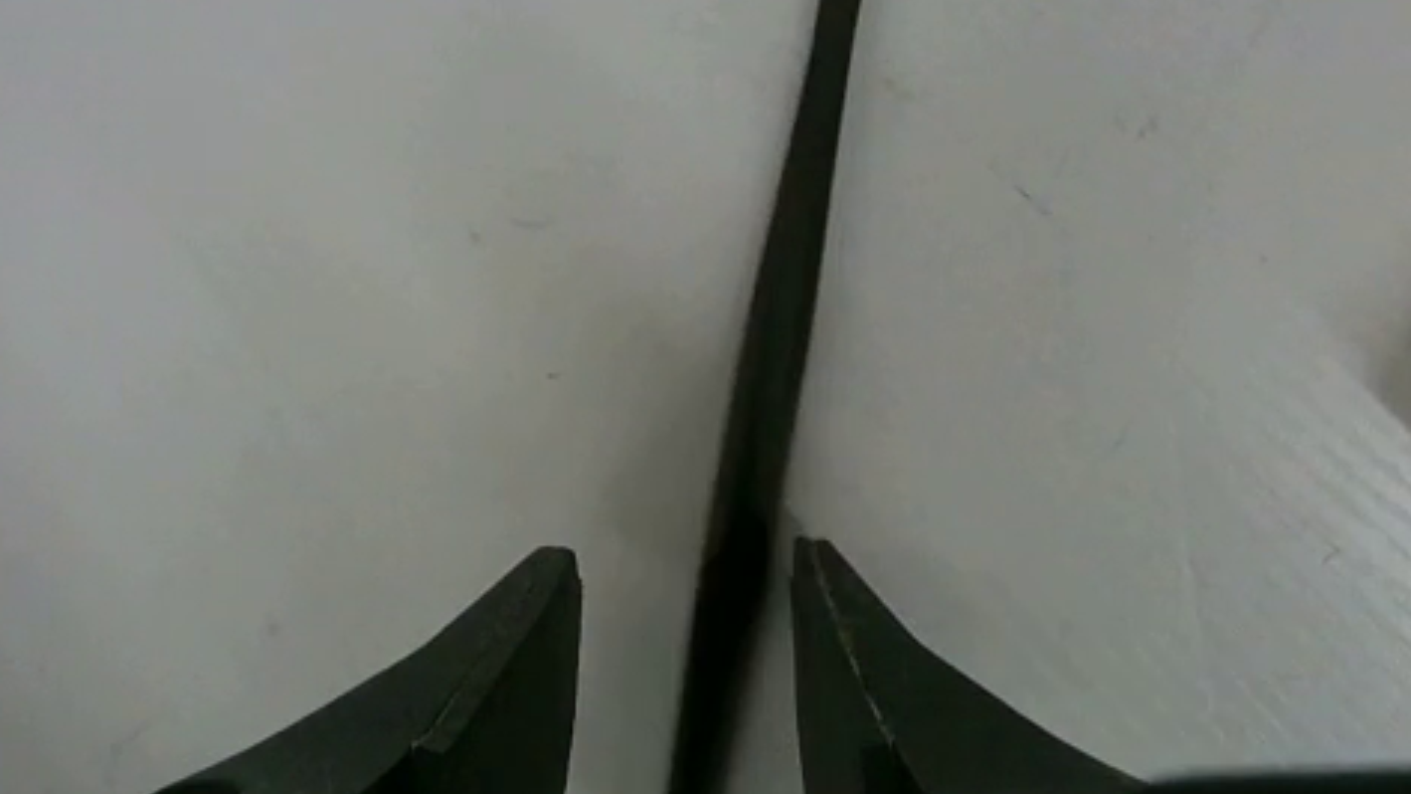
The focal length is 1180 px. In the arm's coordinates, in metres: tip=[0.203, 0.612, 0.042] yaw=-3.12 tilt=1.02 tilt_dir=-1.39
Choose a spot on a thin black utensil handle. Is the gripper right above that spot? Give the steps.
Thin black utensil handle: at (756, 476)
Going straight down, the gripper lands at: (695, 570)
Gap right in the picture ~ 0.008 m
Gap up in the picture ~ 0.012 m
Picture right, in the arm's axes = (cos(yaw), sin(yaw)) = (cos(-3.12), sin(-3.12)) = (-1.000, -0.022)
Picture up, in the arm's axes = (-sin(yaw), cos(yaw)) = (0.022, -1.000)
Move = gap right * picture right + gap up * picture up = 0.008 * (-1.000, -0.022) + 0.012 * (0.022, -1.000) = (-0.008, -0.012) m
Target = tip + move = (0.203, 0.612) + (-0.008, -0.012) = (0.195, 0.600) m
Length of the move = sqrt((-0.008)**2 + (-0.012)**2) = 0.014 m
Lined up (within 0.02 m)? 0.014 < 0.02, so yes
